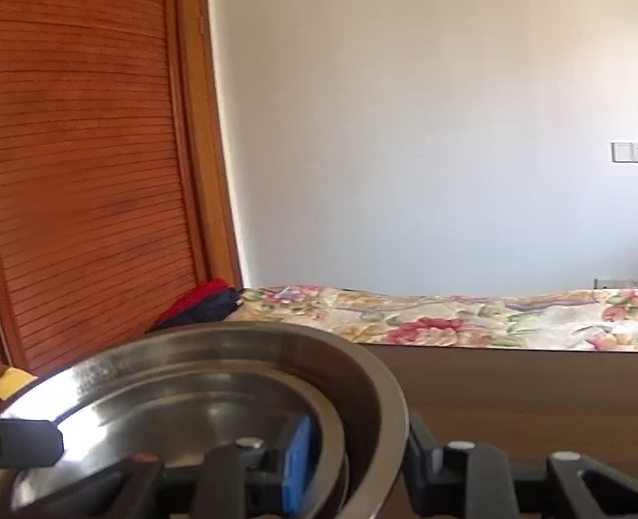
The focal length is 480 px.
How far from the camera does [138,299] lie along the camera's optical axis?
1249mm

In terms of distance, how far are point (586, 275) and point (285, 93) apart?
1.673 m

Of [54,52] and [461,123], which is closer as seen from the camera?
[54,52]

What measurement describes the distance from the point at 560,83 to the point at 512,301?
1.090m

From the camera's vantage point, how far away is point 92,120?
3.618 ft

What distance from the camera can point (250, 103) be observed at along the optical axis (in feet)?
7.929

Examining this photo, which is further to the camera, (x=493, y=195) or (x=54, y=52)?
(x=493, y=195)

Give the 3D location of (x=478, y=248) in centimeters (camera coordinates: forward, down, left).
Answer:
(208.4, -5.8, -71.7)

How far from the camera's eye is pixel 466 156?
202.4cm

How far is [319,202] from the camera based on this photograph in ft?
7.772

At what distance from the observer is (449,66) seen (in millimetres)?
1965

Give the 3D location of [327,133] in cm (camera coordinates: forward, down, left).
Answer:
(227.6, -60.9, -3.5)

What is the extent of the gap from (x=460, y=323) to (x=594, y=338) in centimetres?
36.6

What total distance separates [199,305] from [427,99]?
1361 millimetres

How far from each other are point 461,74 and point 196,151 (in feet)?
3.979

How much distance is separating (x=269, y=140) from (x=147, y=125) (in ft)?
3.837

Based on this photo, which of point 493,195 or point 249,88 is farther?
point 249,88

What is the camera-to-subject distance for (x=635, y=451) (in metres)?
0.251

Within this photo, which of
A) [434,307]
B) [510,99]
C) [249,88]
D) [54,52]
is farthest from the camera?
[249,88]

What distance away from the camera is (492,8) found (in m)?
1.825

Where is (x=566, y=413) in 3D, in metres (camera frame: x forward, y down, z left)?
(0.315, 0.114, -0.187)

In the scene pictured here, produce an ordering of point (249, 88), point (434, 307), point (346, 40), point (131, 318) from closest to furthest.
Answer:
point (131, 318) < point (434, 307) < point (346, 40) < point (249, 88)

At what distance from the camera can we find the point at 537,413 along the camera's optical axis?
0.324 metres
